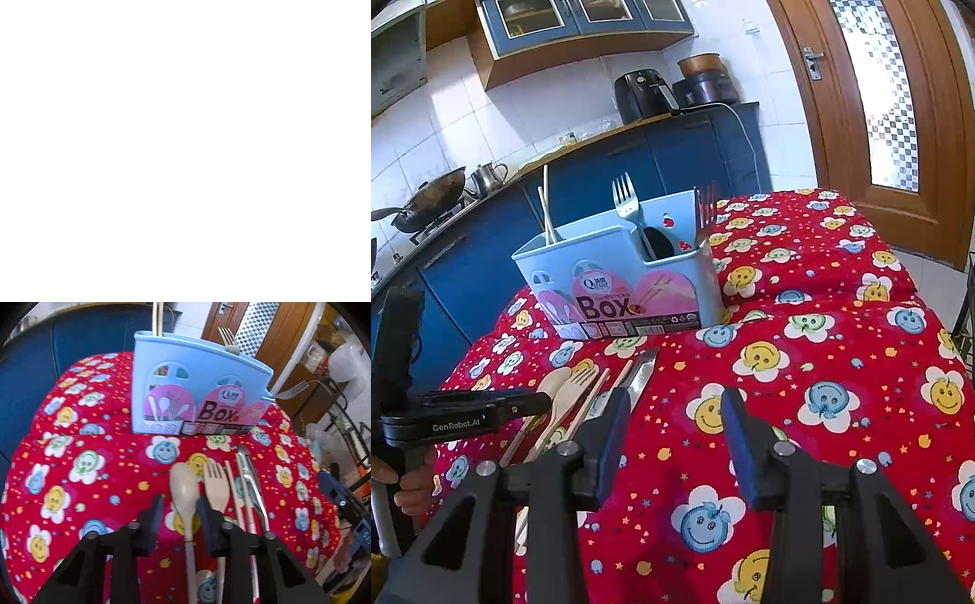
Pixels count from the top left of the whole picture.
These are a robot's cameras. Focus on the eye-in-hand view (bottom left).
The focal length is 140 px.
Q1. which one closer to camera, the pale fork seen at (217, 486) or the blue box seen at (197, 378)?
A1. Between the pale fork seen at (217, 486) and the blue box seen at (197, 378), the lens is nearest to the blue box.

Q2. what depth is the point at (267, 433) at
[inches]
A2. Along the camera's viewing axis, the point at (267, 433) is 8.6 in out.

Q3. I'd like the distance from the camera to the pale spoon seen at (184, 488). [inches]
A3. The distance from the camera to the pale spoon seen at (184, 488) is 5.1 in.

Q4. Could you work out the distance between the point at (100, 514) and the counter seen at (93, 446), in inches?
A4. The point at (100, 514) and the counter seen at (93, 446) are 3.0 in apart.

